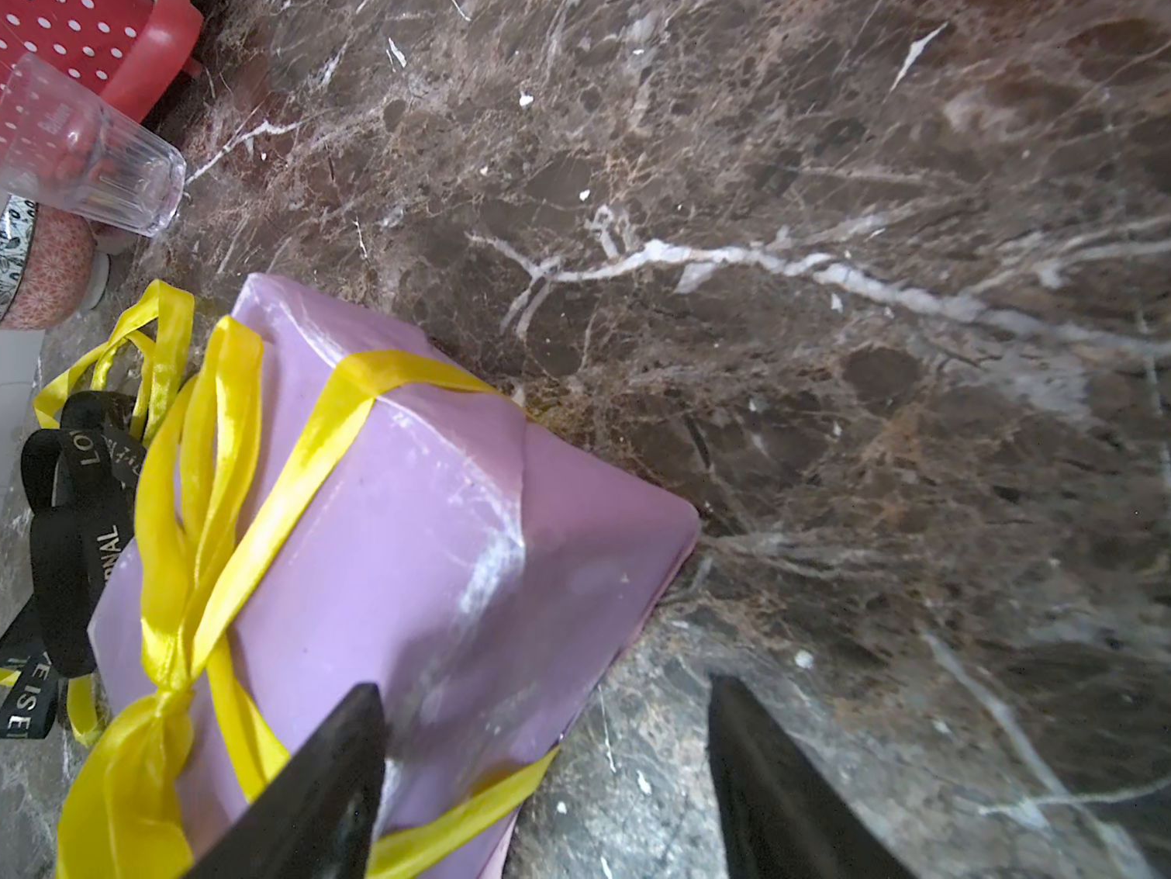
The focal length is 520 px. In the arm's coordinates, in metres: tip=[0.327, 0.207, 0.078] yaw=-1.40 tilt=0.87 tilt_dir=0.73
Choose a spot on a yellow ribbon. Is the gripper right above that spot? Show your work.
Yellow ribbon: pixel (121, 835)
Where the gripper would land: (670, 649)
Error right in the image: about -0.089 m
Error up in the image: about -0.030 m
Image right, in the arm's axes = (cos(yaw), sin(yaw)) = (cos(-1.40), sin(-1.40)) = (0.170, -0.985)
Image up, in the arm's axes = (-sin(yaw), cos(yaw)) = (0.985, 0.170)
Move = error right * image right + error up * image up = -0.089 * (0.170, -0.985) + (-0.030) * (0.985, 0.170) = (-0.045, 0.083) m
New position = tip + move = (0.327, 0.207) + (-0.045, 0.083) = (0.282, 0.290) m
Length of the move = sqrt((-0.045)^2 + 0.083^2) = 0.094 m
Lined up (within 0.02 m)? 0.094 >= 0.02, so no
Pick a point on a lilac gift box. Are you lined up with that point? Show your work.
Lilac gift box: pixel (478, 563)
Where the gripper would land: (670, 649)
Error right in the image: about -0.006 m
Error up in the image: about 0.023 m
Image right, in the arm's axes = (cos(yaw), sin(yaw)) = (cos(-1.40), sin(-1.40)) = (0.170, -0.985)
Image up, in the arm's axes = (-sin(yaw), cos(yaw)) = (0.985, 0.170)
Move = error right * image right + error up * image up = -0.006 * (0.170, -0.985) + 0.023 * (0.985, 0.170) = (0.022, 0.010) m
New position = tip + move = (0.327, 0.207) + (0.022, 0.010) = (0.349, 0.217) m
Length of the move = sqrt(0.022^2 + 0.010^2) = 0.024 m
Lined up (within 0.02 m)? 0.024 >= 0.02, so no
